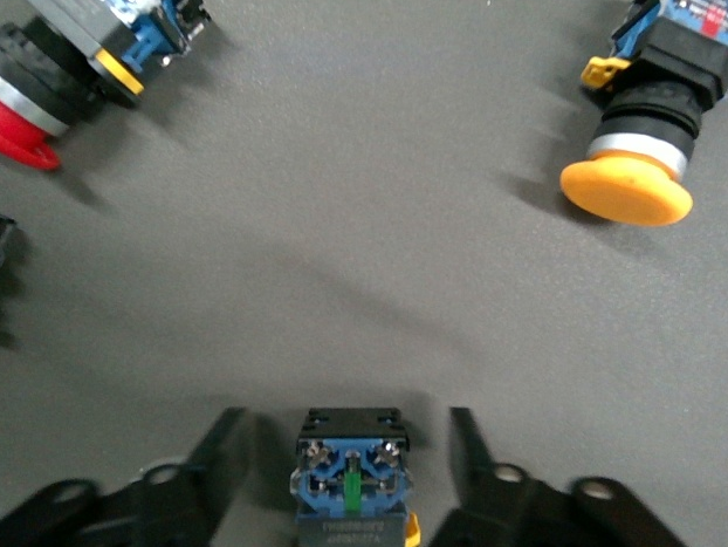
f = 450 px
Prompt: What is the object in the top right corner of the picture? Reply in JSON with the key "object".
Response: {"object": "push button with a yellow cap"}

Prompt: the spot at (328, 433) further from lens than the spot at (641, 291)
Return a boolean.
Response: false

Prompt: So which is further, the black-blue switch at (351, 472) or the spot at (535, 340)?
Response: the spot at (535, 340)

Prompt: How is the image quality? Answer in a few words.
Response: Slightly soft and grainy, with dim lighting.

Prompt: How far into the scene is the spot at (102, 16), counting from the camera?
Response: about 125 mm

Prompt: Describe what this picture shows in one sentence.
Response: A black two-fingered gripper is positioned around a blue and black switch component on a grey surface, with a red-capped push button at the upper left and a yellow-capped one at the upper right.

